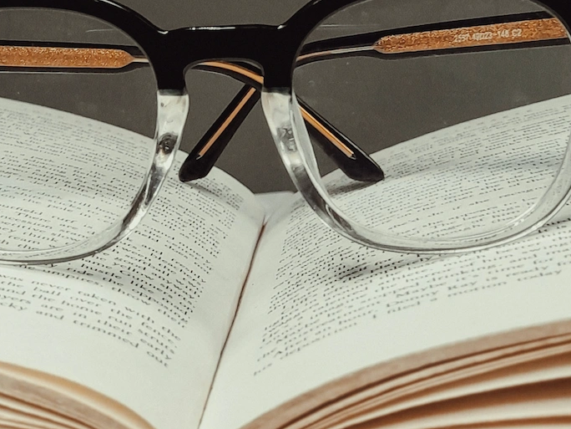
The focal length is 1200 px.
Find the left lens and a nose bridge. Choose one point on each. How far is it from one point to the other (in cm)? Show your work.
Left lens: at (23, 124), depth: about 22.9 cm
Nose bridge: at (225, 50), depth: about 18.1 cm
Gap in the image plane: about 3.9 cm
Depth gap = 22.9 - 18.1 = 4.8 cm
Straight-line distance = sqrt(gap in the image plane^2 + depth gap^2) = sqrt(3.9^2 + 4.8^2) = 6.2 cm
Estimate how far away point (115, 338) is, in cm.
16.2
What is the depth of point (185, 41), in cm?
18.2
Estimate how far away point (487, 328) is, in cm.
14.9
